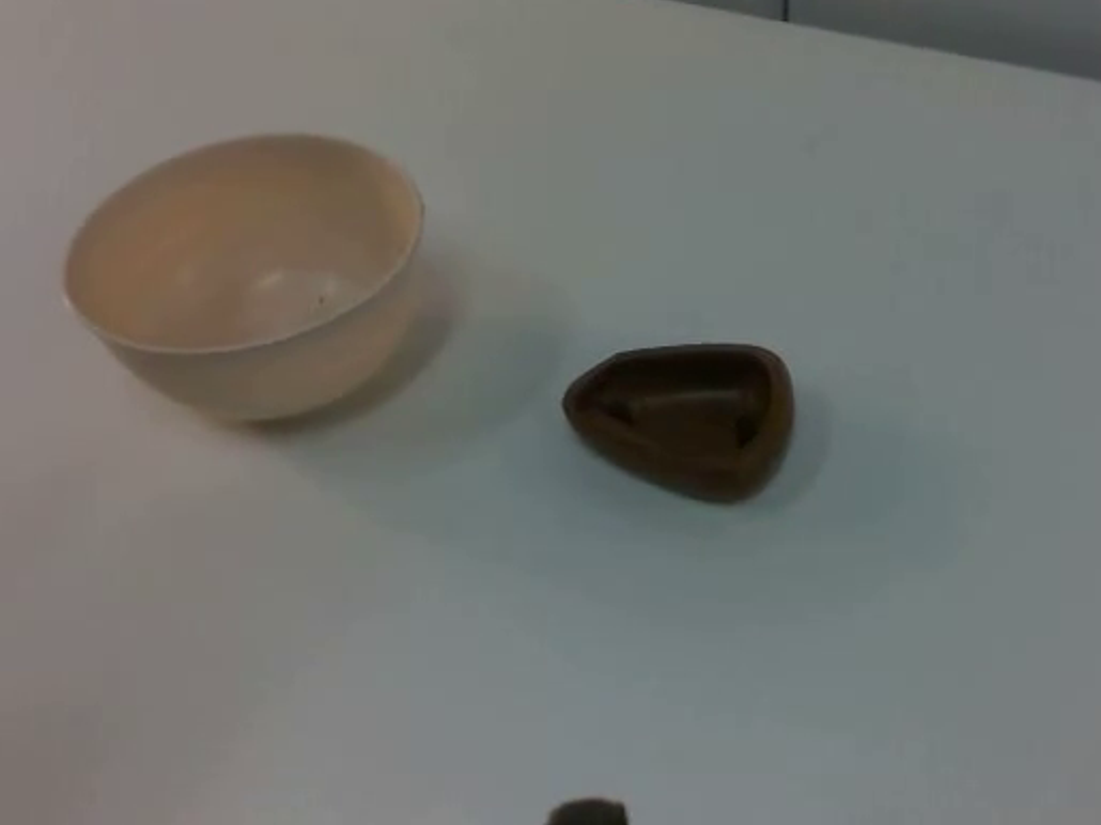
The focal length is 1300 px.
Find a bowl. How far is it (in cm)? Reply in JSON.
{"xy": [244, 276], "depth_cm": 60.6}
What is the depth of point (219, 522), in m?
0.53
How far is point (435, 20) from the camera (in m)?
0.79
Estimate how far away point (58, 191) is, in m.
0.69
